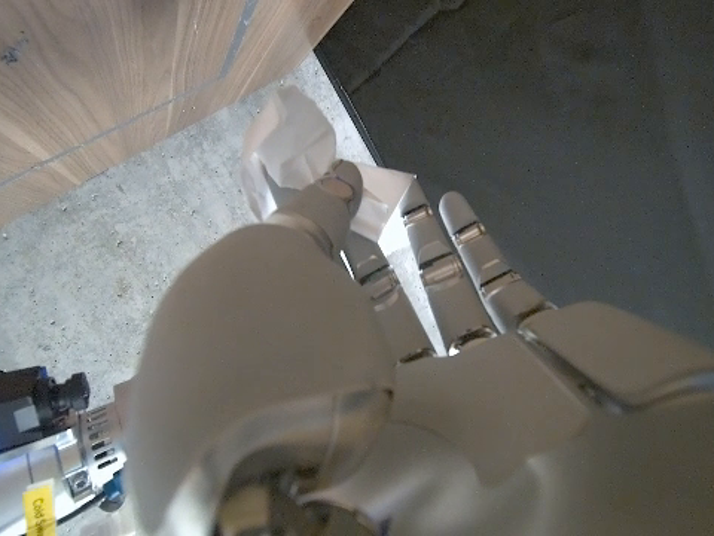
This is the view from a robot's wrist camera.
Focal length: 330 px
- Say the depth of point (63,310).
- Roughly 68.2 centimetres from the viewpoint.
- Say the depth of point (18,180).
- Roughly 45.7 centimetres from the viewpoint.
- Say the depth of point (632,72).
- Roughly 37.2 centimetres from the viewpoint.
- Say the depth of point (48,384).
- Roughly 18.0 centimetres from the viewpoint.
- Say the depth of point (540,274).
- Roughly 67.0 centimetres from the viewpoint.
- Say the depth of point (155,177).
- Roughly 73.0 centimetres from the viewpoint.
